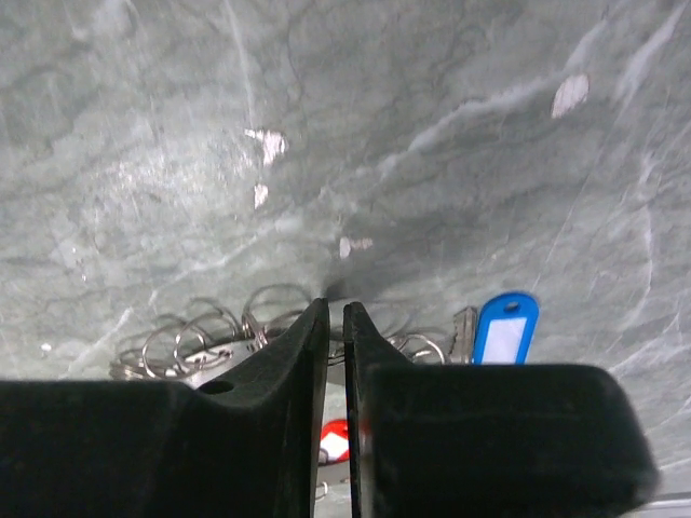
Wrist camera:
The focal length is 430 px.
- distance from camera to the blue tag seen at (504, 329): 6.6 inches
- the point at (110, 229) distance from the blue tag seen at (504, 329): 5.7 inches
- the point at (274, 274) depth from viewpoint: 5.7 inches
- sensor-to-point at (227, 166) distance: 4.6 inches
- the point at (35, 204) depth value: 4.8 inches
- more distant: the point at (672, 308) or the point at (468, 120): The point at (672, 308)
